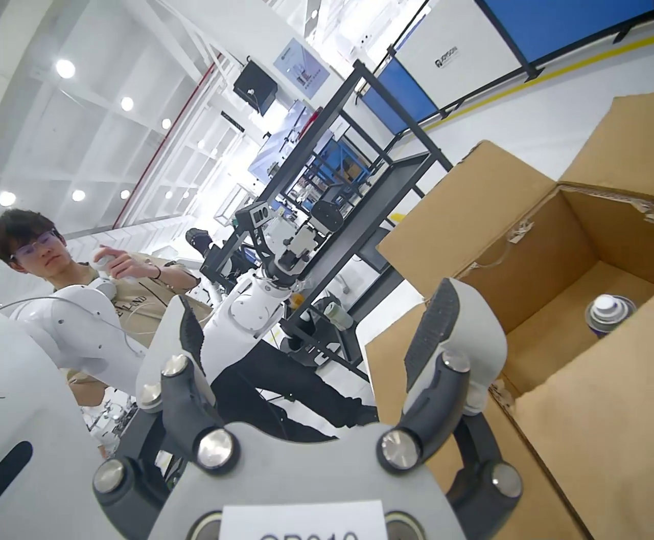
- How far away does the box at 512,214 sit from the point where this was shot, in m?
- about 0.325 meters
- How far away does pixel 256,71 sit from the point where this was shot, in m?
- about 2.913 meters
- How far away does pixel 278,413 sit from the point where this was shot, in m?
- about 0.885 meters
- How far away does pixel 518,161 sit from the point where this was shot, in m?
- about 0.326 meters
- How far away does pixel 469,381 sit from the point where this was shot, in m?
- about 0.072 meters
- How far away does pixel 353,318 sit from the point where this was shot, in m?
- about 1.217 meters
